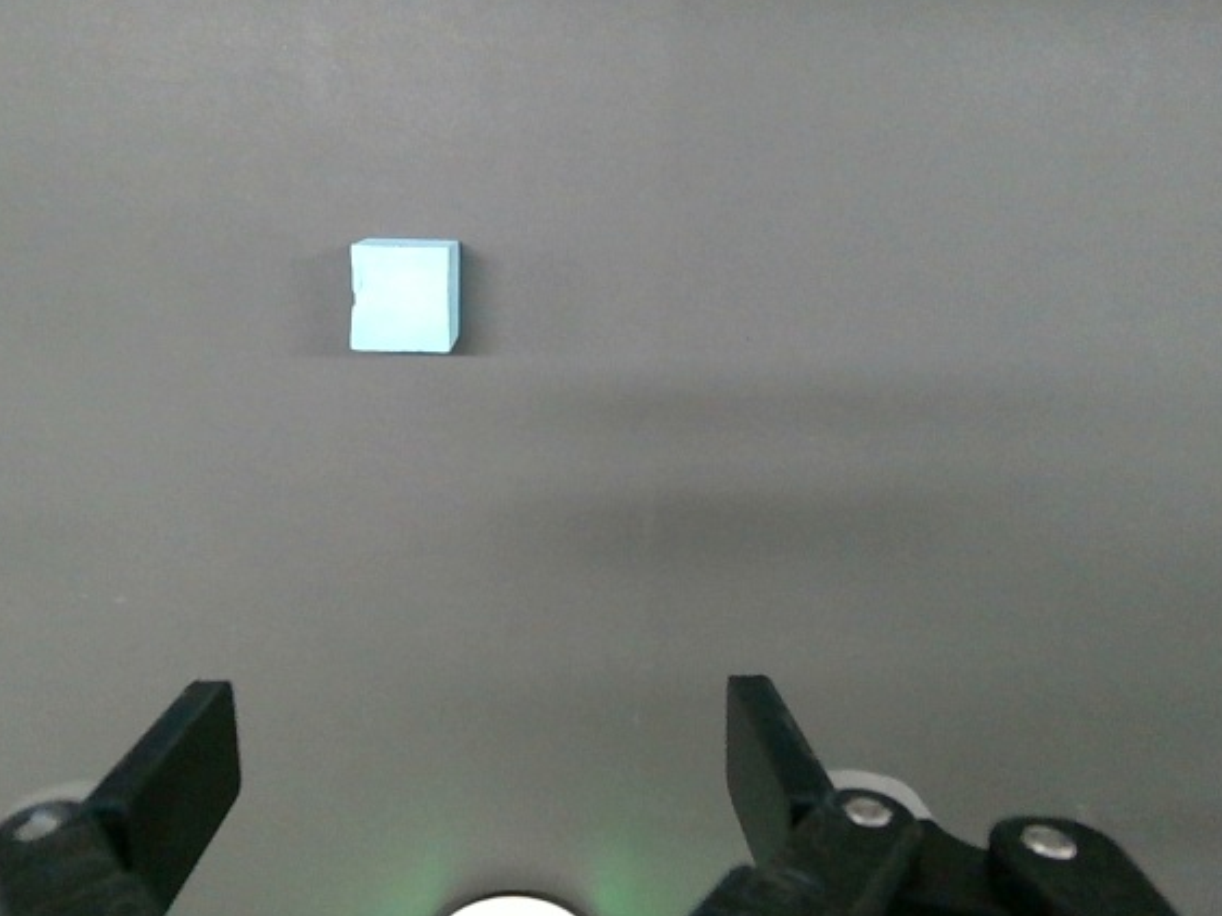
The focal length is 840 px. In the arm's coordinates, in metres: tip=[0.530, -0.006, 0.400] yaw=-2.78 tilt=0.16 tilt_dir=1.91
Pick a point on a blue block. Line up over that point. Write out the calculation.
Blue block: at (404, 276)
Where the gripper would land: (524, 358)
Offset right in the image ≈ -0.067 m
Offset up in the image ≈ 0.060 m
Image right, in the arm's axes = (cos(yaw), sin(yaw)) = (cos(-2.78), sin(-2.78)) = (-0.935, -0.354)
Image up, in the arm's axes = (-sin(yaw), cos(yaw)) = (0.354, -0.935)
Move = offset right * image right + offset up * image up = -0.067 * (-0.935, -0.354) + 0.060 * (0.354, -0.935) = (0.084, -0.032) m
New position = tip + move = (0.530, -0.006) + (0.084, -0.032) = (0.614, -0.038) m
Distance to move = sqrt(0.084^2 + (-0.032)^2) = 0.090 m
Lined up before moving (within 0.02 m)? 0.090 >= 0.02, so no
